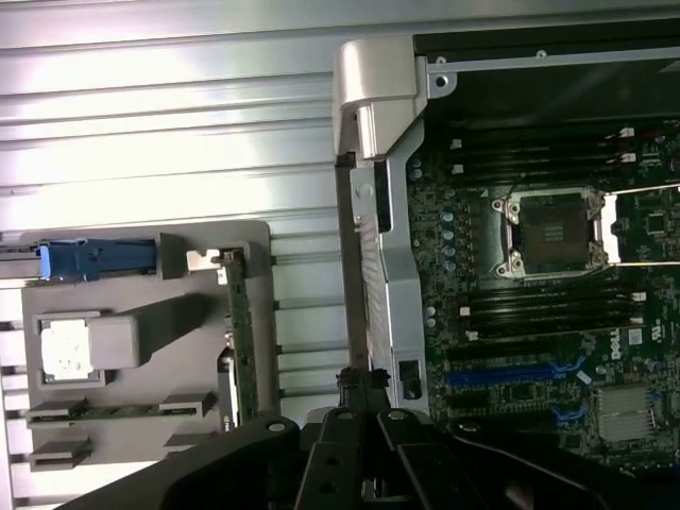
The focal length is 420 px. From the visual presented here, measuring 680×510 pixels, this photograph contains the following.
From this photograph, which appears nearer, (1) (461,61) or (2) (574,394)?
(1) (461,61)

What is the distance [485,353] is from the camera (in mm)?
354

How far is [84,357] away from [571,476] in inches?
14.81

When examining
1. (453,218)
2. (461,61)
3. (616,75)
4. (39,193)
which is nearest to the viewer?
(461,61)

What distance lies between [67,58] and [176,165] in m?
0.135

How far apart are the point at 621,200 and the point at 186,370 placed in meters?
0.404

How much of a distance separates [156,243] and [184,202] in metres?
0.058

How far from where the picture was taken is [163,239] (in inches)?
12.95

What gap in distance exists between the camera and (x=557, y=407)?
0.358m

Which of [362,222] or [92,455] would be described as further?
[92,455]

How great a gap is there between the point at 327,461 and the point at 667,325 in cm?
39.9

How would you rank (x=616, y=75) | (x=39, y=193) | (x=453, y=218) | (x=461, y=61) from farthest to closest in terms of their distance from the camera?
(x=39, y=193), (x=453, y=218), (x=616, y=75), (x=461, y=61)

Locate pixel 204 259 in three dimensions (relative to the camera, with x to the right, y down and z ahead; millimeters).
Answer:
(-79, 0, 246)

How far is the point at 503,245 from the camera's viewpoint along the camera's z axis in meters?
0.353

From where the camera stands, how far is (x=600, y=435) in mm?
357

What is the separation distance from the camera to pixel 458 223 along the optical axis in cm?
35.2

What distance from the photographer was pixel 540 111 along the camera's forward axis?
32.2cm

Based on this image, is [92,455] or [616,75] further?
[92,455]

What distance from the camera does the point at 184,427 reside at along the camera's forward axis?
14.46 inches

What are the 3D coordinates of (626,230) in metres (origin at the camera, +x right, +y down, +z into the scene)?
(0.248, -0.026, 0.357)

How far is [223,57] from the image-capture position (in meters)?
0.365

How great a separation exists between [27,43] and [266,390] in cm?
37.2

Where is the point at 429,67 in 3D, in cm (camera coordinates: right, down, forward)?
(4.4, -9.4, 20.2)
